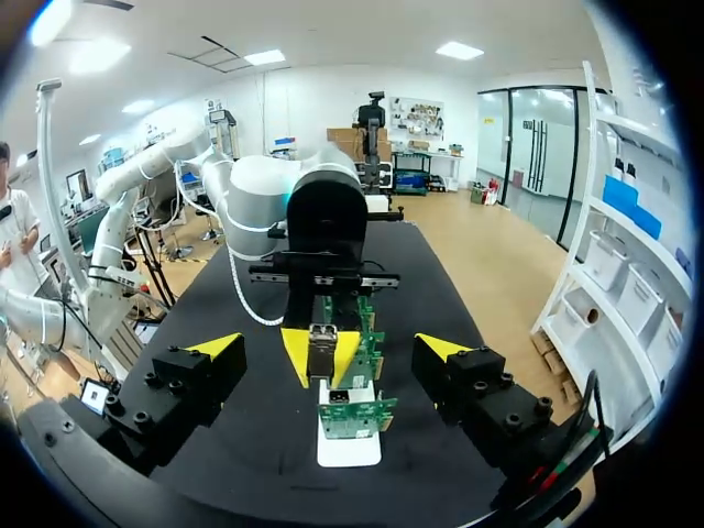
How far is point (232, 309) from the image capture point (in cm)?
46.4

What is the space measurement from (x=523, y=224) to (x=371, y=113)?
2.742 m

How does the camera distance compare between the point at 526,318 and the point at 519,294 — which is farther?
the point at 519,294

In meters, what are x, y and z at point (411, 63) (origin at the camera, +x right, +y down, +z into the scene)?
(1.363, -3.555, 2.990)

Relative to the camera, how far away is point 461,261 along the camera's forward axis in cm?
192.4

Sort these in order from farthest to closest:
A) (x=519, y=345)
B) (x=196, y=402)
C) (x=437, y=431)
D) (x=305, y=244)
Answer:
1. (x=519, y=345)
2. (x=437, y=431)
3. (x=305, y=244)
4. (x=196, y=402)

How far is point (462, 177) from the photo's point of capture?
4.073 meters

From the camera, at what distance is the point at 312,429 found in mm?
248

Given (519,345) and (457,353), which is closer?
(457,353)

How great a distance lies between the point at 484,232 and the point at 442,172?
6.908ft

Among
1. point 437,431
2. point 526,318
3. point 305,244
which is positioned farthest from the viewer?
point 526,318

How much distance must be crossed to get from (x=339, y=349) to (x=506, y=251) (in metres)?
2.625

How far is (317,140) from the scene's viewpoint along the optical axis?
3687mm

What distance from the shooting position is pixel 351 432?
0.653 ft

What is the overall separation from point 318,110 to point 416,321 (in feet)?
13.329

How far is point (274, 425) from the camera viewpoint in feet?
0.824

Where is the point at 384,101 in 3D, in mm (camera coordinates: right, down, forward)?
(829, -2752, 3402)

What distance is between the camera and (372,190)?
2.257m

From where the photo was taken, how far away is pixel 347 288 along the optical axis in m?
0.194

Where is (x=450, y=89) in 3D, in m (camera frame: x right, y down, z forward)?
(2.167, -3.215, 3.211)

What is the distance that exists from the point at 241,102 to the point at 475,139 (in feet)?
15.062

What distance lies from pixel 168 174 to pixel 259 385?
2.650 meters
